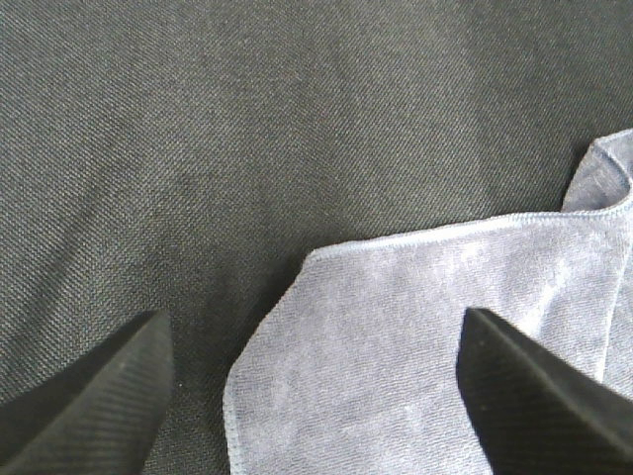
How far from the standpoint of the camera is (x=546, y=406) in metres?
0.08

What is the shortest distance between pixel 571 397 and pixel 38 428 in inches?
3.17

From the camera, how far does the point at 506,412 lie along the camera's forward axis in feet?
0.32

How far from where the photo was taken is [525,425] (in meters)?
0.09

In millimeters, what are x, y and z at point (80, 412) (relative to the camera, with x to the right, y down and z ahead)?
(-36, 30, 76)

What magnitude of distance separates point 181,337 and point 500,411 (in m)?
0.12

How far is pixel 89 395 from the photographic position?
0.261ft

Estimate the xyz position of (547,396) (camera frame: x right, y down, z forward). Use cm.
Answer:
(3.9, 3.0, 8.2)

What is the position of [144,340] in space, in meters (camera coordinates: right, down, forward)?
(-0.035, 0.026, 0.101)

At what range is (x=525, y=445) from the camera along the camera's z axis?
0.09 metres

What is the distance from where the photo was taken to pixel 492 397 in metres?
0.10

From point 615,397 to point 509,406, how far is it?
0.067 ft

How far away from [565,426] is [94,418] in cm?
7.5

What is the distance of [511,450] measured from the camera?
0.10m

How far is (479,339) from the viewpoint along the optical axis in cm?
10.8

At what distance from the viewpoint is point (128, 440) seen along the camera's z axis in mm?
94

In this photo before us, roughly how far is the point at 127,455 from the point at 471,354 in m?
0.07
